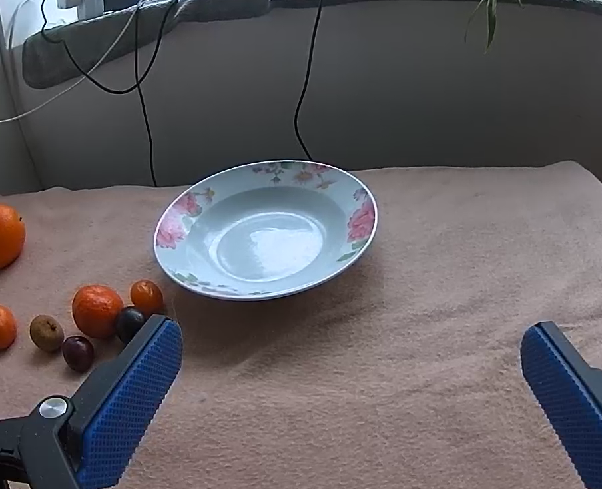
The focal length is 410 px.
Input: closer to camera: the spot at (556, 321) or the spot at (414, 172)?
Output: spot at (556, 321)
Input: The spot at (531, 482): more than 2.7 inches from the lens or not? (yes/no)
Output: yes
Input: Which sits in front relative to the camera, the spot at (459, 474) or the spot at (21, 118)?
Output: spot at (459, 474)
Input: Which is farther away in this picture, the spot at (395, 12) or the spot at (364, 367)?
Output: spot at (395, 12)
